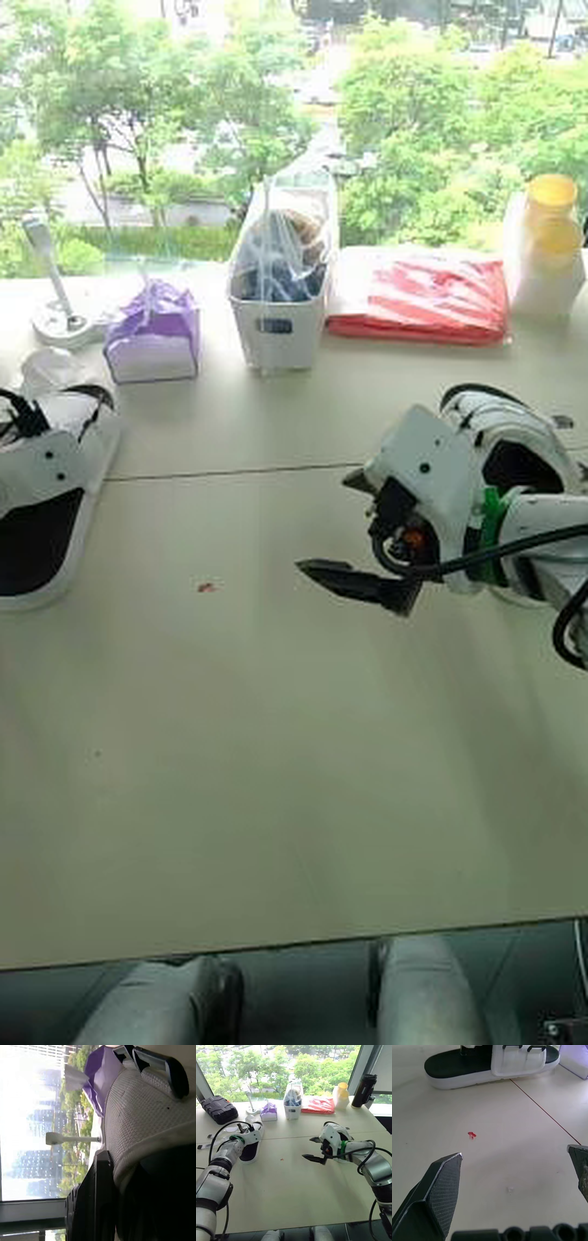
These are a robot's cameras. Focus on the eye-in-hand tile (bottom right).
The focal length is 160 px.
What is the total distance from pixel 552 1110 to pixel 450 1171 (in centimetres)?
23.5

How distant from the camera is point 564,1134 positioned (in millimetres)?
236

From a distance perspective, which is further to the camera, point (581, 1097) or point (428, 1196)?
point (581, 1097)

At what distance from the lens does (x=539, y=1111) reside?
266mm

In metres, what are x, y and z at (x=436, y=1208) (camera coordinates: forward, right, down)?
(0.066, -0.022, 0.027)

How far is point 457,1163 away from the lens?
3.89 inches

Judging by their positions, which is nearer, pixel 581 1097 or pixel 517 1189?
pixel 517 1189

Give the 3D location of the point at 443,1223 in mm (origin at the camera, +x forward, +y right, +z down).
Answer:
(70, -20, 35)

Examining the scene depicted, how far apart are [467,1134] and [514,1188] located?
100mm

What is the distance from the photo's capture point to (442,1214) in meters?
0.071

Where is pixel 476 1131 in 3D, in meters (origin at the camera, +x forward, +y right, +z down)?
(0.230, -0.019, -0.016)

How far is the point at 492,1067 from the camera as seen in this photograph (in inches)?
10.87

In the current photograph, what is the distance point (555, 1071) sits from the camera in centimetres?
34.6

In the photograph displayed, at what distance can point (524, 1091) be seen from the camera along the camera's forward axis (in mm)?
289

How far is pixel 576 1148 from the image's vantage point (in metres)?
0.088

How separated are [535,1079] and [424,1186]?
31.6 cm

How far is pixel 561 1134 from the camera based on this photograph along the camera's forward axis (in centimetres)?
23.5

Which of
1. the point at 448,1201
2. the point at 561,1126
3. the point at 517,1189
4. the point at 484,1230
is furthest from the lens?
the point at 561,1126

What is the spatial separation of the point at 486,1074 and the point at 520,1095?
73 mm

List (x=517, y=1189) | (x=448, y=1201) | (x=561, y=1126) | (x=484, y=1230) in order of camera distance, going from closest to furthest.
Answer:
(x=484, y=1230), (x=448, y=1201), (x=517, y=1189), (x=561, y=1126)

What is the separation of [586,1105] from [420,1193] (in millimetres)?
319

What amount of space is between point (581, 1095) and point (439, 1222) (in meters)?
0.341

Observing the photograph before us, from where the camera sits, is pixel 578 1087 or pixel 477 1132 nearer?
pixel 477 1132
